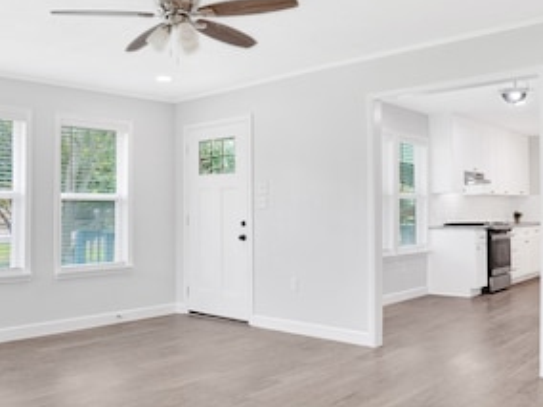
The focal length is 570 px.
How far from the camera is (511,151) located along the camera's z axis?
10000 mm

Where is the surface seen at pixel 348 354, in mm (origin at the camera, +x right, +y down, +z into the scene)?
(647, 1292, 4904)

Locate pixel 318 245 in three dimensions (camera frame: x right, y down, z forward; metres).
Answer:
(0.44, 0.41, 5.55)

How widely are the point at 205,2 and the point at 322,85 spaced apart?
211 centimetres

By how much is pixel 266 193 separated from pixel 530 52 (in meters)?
2.75

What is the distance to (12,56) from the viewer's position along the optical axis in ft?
15.7

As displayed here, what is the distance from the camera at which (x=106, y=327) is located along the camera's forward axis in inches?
234

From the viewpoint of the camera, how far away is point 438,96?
7.25m

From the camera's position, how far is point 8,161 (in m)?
5.40

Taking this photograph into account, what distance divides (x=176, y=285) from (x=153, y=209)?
3.26ft

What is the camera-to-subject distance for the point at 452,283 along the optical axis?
322 inches

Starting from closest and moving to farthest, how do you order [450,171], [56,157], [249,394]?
[249,394]
[56,157]
[450,171]

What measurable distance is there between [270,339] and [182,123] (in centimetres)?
286

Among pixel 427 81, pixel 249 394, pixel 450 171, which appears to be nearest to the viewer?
pixel 249 394

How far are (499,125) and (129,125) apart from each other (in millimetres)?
6121

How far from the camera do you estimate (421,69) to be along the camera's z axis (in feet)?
15.8

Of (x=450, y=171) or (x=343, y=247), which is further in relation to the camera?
(x=450, y=171)

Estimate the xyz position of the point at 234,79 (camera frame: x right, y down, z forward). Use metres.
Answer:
(-0.40, -1.29, 5.88)

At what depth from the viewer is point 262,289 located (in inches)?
236

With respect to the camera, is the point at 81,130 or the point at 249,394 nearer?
the point at 249,394

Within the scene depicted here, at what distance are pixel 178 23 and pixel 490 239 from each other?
6.36 meters

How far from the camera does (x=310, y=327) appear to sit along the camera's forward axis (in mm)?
5584
